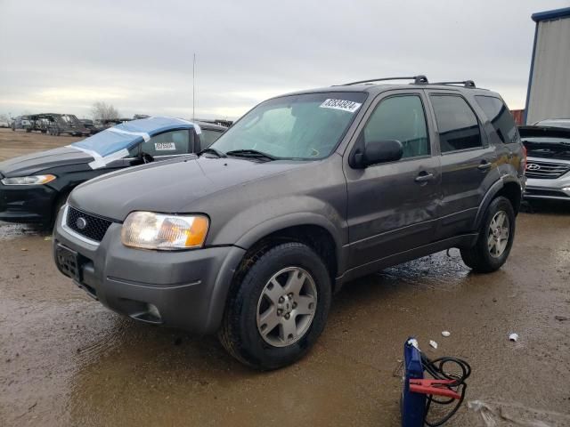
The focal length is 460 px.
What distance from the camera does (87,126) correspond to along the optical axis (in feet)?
116

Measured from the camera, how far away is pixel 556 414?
244cm

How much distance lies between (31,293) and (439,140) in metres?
3.71

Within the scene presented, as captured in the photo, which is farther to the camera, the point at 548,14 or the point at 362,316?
the point at 548,14

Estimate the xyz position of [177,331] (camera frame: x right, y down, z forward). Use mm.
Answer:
(-777, 854, 3355)

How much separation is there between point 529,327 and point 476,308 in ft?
1.46

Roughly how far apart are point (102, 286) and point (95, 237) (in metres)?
0.35

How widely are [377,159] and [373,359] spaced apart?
130 centimetres

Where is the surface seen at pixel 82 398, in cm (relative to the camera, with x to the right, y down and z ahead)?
(-111, 101, 254)

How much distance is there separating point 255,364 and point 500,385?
4.72 feet

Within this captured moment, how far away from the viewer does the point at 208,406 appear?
2492 mm

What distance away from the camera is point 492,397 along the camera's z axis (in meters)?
2.59

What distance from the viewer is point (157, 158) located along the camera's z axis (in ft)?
19.9

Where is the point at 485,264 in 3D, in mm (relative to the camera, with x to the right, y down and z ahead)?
(1988, 507, 4590)

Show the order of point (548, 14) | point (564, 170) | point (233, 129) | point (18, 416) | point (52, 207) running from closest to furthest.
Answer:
point (18, 416)
point (233, 129)
point (52, 207)
point (564, 170)
point (548, 14)

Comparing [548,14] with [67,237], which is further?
[548,14]

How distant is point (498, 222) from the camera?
15.1 ft

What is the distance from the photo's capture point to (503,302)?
3988mm

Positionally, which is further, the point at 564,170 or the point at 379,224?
the point at 564,170

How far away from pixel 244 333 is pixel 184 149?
4.30 metres

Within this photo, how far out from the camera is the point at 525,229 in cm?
685

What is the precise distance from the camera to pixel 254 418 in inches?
94.3

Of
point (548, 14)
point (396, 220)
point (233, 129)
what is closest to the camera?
point (396, 220)
